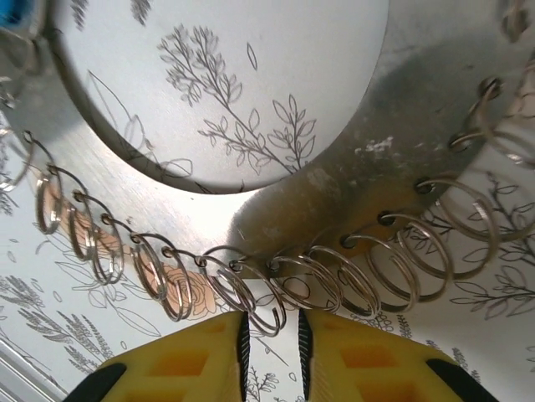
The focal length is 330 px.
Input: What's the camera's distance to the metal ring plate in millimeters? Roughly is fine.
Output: around 67 mm
